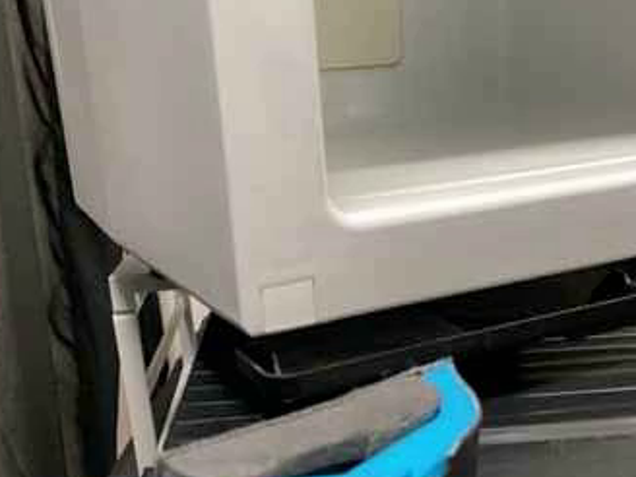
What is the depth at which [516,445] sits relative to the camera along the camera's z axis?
11.12 inches

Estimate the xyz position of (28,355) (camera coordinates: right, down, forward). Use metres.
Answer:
(-0.265, 0.107, 0.800)

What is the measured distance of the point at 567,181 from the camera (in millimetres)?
339

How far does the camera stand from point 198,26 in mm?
272

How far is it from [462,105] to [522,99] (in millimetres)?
42

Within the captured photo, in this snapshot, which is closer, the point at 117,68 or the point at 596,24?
the point at 117,68

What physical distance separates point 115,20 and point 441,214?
14.9 cm

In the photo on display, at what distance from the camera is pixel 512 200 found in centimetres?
32.3

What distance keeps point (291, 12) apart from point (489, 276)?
0.122 meters

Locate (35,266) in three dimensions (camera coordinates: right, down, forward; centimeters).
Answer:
(-25.3, 2.6, 79.1)

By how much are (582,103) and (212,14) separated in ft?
1.229

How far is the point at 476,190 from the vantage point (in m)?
0.325

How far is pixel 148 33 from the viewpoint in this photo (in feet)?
1.033

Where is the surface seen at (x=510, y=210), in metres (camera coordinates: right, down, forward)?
(0.071, -0.010, 0.323)

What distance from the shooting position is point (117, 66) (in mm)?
355

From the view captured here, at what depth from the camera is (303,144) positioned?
28.0cm

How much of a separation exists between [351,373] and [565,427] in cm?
7.5

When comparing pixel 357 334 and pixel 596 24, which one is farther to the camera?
pixel 596 24

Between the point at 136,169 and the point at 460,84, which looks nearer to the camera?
the point at 136,169

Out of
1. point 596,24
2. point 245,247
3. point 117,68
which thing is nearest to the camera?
point 245,247

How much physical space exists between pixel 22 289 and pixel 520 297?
564 mm

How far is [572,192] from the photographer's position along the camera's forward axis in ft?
1.101

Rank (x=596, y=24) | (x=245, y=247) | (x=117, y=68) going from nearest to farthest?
1. (x=245, y=247)
2. (x=117, y=68)
3. (x=596, y=24)
